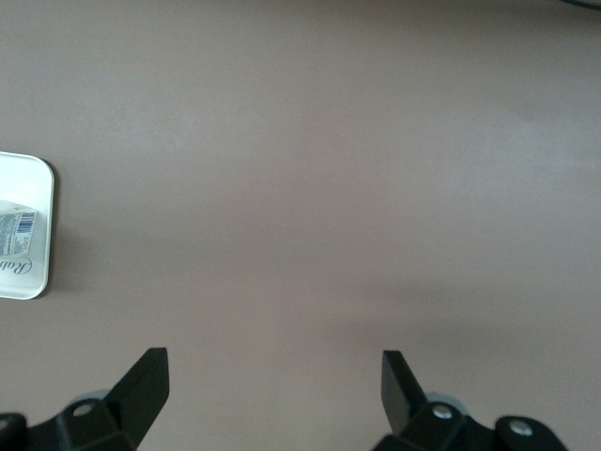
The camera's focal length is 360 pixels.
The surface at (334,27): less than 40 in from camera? Yes.
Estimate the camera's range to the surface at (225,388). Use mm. 591 mm or so.
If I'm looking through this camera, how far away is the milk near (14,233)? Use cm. Approximately 52.1 cm.
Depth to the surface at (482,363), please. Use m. Estimated at 0.598 m.
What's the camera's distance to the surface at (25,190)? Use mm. About 542 mm from the camera.
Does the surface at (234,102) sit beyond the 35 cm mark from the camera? Yes.
